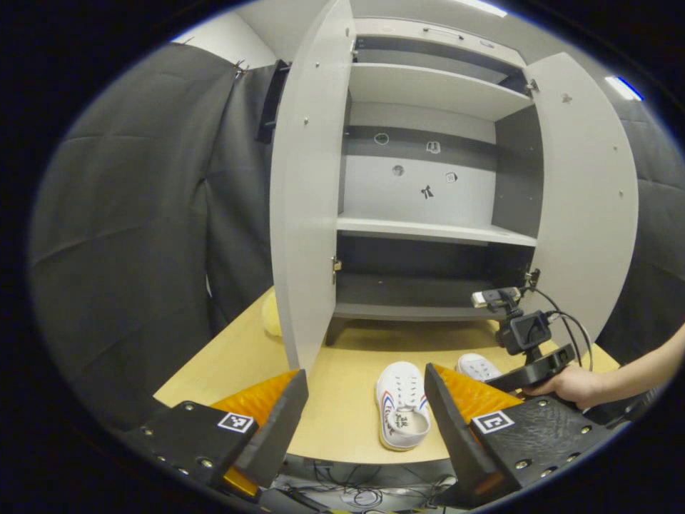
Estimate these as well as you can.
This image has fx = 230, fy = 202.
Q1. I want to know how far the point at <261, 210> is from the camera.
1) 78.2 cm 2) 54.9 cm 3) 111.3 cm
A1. 1) 78.2 cm

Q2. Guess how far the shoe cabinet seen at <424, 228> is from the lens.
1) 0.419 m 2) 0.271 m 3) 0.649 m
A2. 1) 0.419 m

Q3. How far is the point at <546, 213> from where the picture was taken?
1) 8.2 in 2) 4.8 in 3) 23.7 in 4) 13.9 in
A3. 4) 13.9 in

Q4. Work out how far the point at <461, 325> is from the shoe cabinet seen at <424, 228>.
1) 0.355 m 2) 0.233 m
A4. 1) 0.355 m

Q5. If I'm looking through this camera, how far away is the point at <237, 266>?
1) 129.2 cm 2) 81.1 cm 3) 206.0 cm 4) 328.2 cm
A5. 2) 81.1 cm

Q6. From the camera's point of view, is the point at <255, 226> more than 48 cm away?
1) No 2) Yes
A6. 2) Yes

